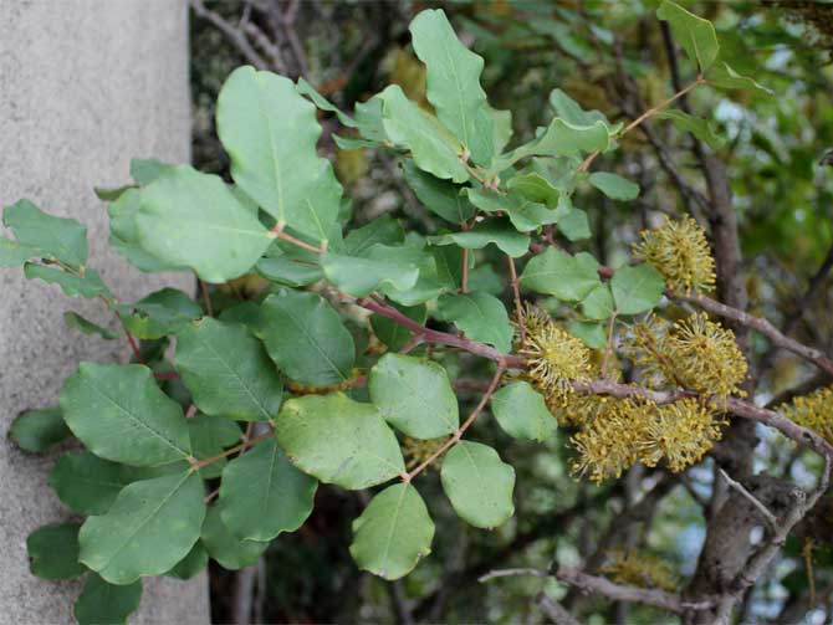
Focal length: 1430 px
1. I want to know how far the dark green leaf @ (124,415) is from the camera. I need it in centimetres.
51.7 centimetres or so.
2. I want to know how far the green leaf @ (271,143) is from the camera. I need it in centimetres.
44.9 centimetres or so.
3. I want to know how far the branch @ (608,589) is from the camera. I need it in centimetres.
62.7 centimetres or so.
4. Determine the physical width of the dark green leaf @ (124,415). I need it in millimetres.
36 millimetres wide.
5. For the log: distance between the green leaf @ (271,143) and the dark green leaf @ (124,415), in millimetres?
Around 130 millimetres.
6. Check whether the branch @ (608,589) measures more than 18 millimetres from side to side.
No.
